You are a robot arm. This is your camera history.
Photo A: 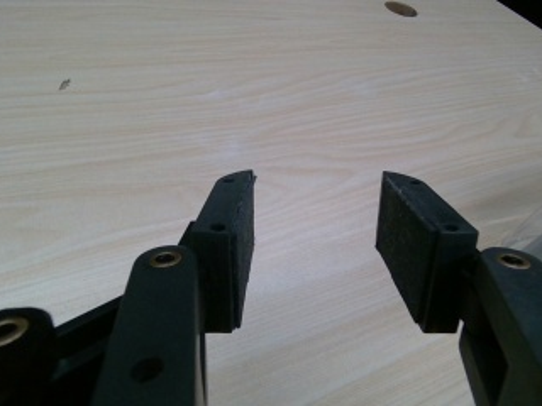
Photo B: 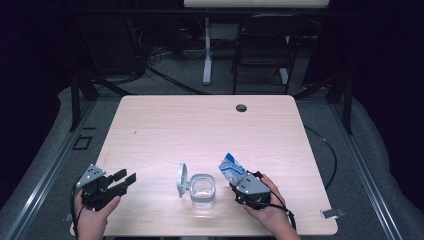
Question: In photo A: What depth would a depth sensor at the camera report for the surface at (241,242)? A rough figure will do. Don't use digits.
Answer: Three inches.

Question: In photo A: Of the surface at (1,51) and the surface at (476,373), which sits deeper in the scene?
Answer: The surface at (1,51).

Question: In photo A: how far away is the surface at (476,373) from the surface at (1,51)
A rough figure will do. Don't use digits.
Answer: Fifteen inches.

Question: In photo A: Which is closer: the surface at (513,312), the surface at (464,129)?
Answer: The surface at (513,312).

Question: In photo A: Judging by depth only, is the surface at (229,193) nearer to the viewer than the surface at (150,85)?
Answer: Yes.

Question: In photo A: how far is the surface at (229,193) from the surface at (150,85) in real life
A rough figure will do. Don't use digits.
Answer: Ten inches.

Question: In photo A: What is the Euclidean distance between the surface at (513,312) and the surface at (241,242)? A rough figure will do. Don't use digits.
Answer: Two inches.

